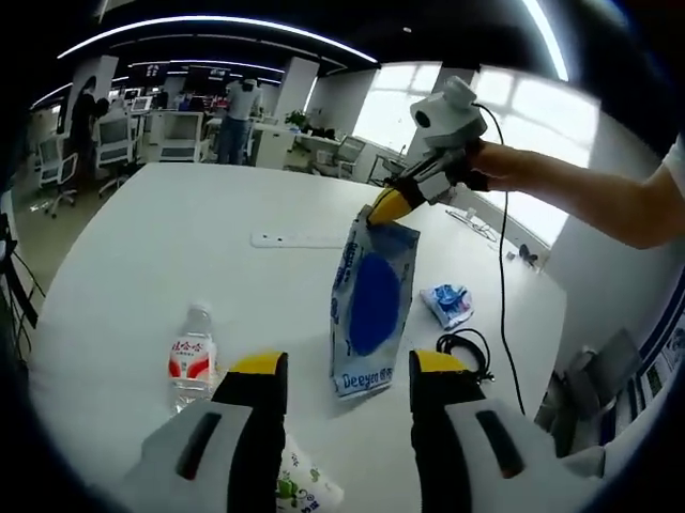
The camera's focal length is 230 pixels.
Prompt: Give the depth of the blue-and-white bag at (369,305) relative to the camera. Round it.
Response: ~0.25 meters

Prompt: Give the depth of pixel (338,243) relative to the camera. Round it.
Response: ~0.54 meters

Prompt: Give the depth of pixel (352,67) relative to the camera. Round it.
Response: ~4.15 meters

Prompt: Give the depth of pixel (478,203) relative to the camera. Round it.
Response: ~2.22 meters

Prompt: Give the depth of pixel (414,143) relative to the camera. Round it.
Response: ~2.97 meters

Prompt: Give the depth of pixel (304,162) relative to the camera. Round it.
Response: ~4.33 meters

